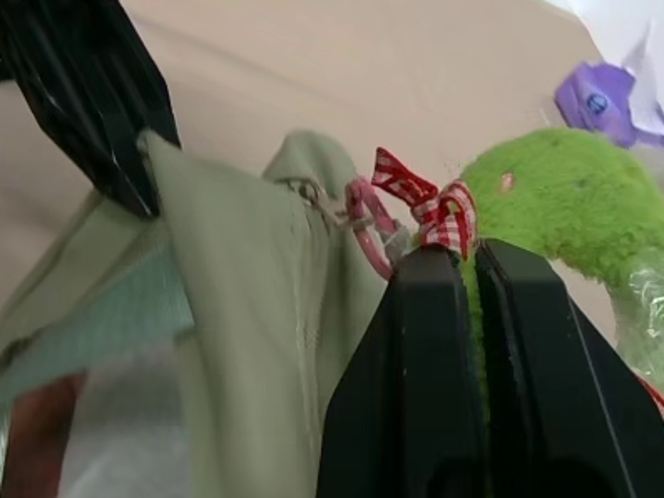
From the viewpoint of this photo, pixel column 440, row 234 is 10 cm away.
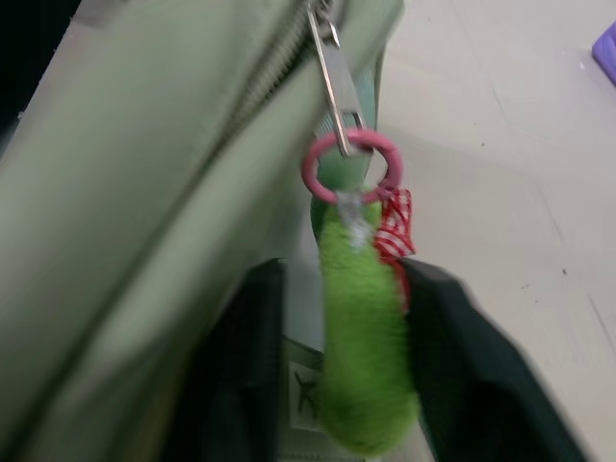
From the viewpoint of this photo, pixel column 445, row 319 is 7 cm away.
